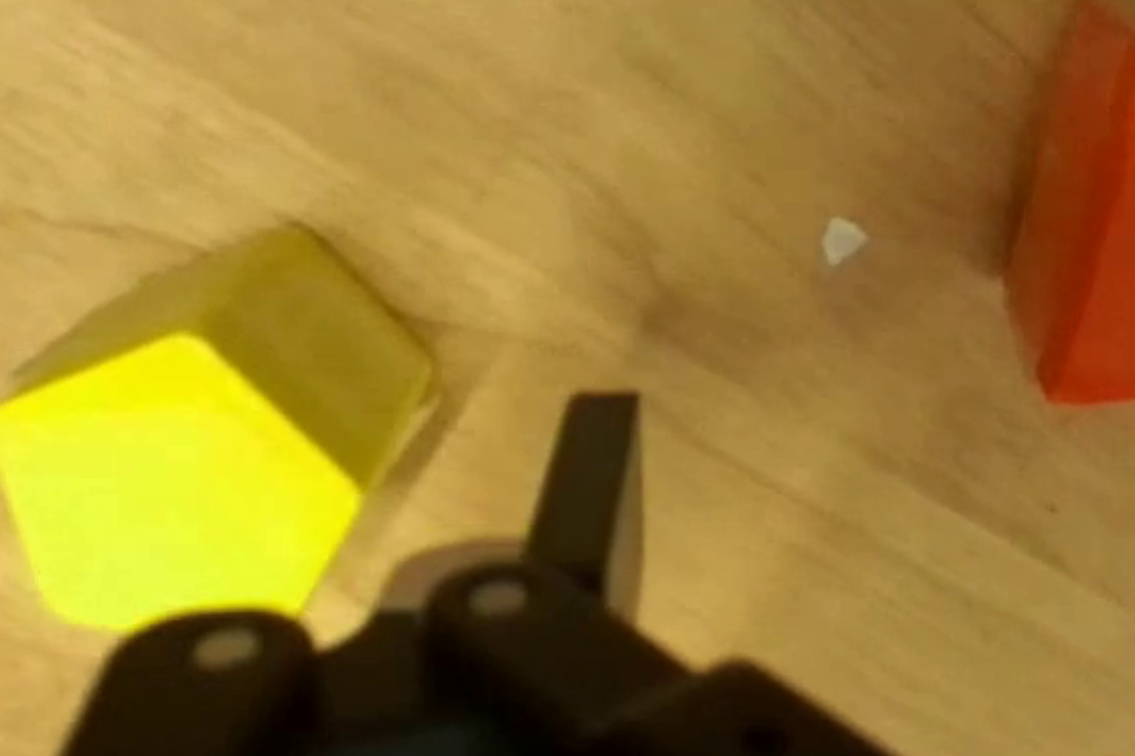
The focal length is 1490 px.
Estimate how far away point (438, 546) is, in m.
0.21
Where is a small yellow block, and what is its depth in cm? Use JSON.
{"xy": [201, 430], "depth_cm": 15.7}
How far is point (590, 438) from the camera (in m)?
0.14
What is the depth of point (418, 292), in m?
0.20
